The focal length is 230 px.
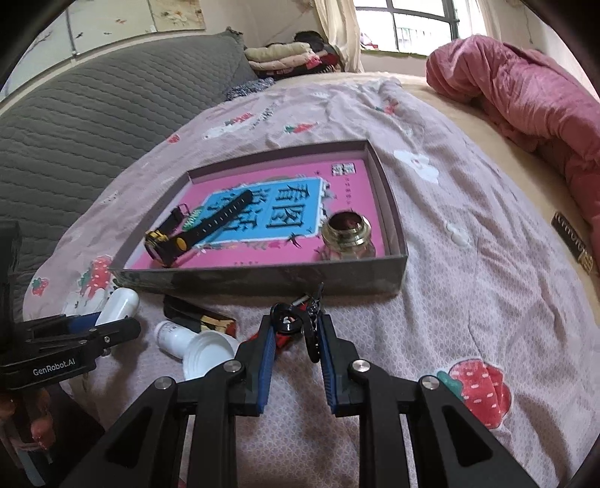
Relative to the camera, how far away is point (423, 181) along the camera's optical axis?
23.9cm

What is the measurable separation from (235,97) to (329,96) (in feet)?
2.734

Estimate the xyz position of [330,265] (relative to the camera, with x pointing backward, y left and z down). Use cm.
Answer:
(-14.6, -2.0, 0.2)

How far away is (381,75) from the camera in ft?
3.353

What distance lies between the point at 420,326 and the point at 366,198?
14.6cm

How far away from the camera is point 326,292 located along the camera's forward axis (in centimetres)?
17.0

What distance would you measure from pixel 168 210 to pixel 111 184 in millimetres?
492

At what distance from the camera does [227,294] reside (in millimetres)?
190

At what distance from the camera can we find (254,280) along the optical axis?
168 millimetres

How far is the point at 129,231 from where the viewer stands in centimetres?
31.1

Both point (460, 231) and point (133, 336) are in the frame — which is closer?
point (133, 336)

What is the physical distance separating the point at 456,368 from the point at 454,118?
0.652 metres

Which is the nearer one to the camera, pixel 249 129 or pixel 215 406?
pixel 215 406

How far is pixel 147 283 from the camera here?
20.1 centimetres

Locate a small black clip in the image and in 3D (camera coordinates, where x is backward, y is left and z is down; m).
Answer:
[300, 319], at (-0.119, -0.001, 0.030)

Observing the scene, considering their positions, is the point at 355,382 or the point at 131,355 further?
the point at 131,355

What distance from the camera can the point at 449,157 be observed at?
261 mm

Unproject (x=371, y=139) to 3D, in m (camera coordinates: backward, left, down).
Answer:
(-0.331, -0.122, -0.206)
